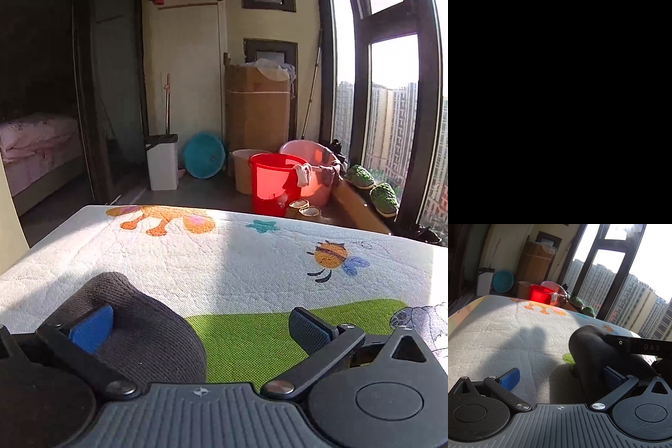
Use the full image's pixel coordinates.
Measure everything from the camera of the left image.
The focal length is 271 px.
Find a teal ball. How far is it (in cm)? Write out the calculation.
Position in the image: (204, 155)
Edge pixels: (185, 169), (221, 142)
Size in pixels = sqrt((221 - 185)^2 + (169 - 142)^2) = 45 px
Actual size: about 35.2 cm
Distance from the camera = focal length * actual size / size in pixels = 271 * 35.2 / 45 = 212.0 cm
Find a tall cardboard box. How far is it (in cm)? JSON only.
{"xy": [256, 105], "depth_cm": 165.5}
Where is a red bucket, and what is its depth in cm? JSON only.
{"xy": [269, 178], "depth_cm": 132.2}
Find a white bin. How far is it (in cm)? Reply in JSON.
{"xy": [163, 162], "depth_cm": 177.8}
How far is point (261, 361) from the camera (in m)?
0.18
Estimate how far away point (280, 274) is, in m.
0.26
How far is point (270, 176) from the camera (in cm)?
131.5
